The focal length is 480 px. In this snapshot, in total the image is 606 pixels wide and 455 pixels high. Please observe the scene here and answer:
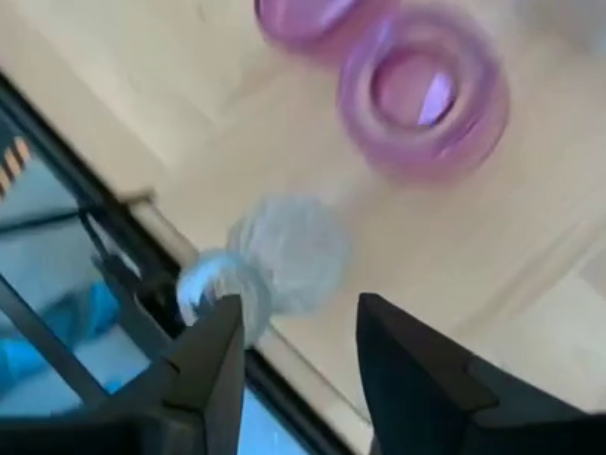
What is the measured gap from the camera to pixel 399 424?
80mm

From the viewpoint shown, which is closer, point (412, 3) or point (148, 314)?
point (412, 3)

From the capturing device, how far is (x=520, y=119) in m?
0.24

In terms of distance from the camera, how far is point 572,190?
23.8 cm

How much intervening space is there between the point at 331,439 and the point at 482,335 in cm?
15.3

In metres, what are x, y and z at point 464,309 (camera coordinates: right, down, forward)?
(0.084, 0.043, 0.262)

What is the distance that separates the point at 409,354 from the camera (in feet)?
0.25

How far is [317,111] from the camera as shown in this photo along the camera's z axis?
0.865ft

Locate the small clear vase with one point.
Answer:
(271,260)

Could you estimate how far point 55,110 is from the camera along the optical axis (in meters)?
0.36

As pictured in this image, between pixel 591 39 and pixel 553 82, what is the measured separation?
22 millimetres

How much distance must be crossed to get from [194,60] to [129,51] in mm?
53

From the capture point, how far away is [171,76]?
0.33 metres

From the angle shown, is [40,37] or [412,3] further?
[40,37]

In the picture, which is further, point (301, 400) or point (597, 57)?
point (301, 400)

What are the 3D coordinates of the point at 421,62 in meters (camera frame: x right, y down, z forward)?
(0.053, -0.074, 0.224)

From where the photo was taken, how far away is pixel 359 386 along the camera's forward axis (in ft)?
0.94

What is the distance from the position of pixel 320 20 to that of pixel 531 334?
22.5 cm
